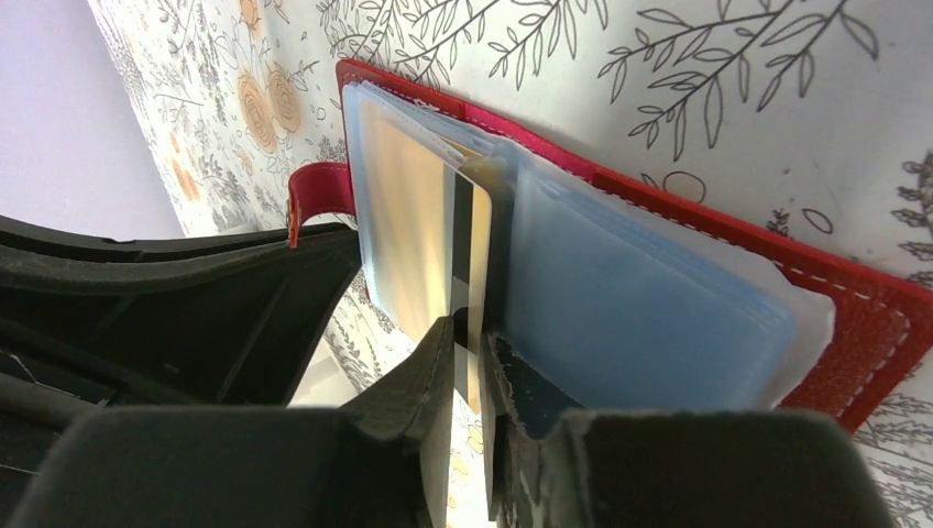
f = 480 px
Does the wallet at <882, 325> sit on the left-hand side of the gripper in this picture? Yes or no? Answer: no
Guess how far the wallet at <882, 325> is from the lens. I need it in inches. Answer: 2.9
